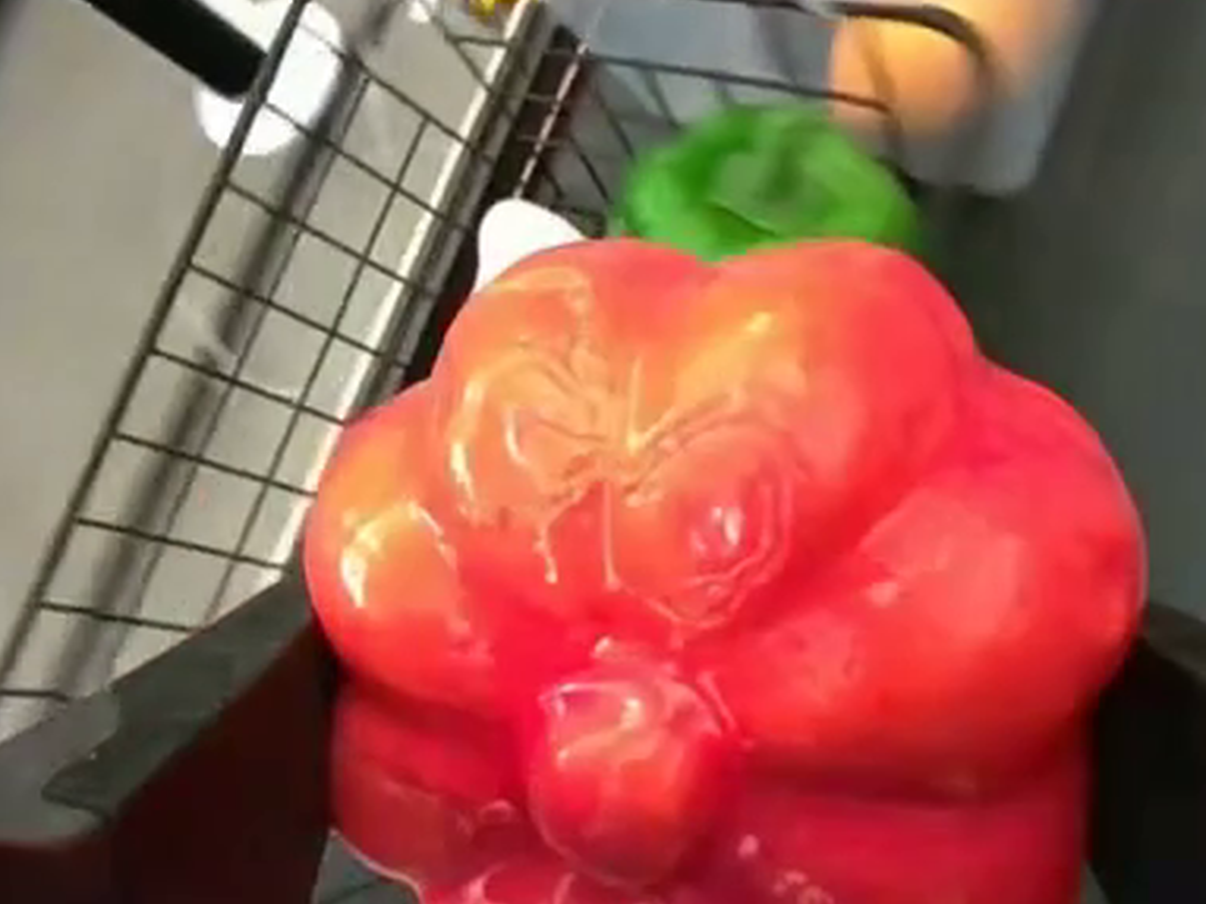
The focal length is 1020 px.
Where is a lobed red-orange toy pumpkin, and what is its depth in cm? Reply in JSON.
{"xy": [725, 562], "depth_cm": 7.5}
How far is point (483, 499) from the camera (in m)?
0.081
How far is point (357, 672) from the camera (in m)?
0.088
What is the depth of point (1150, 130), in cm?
31.6
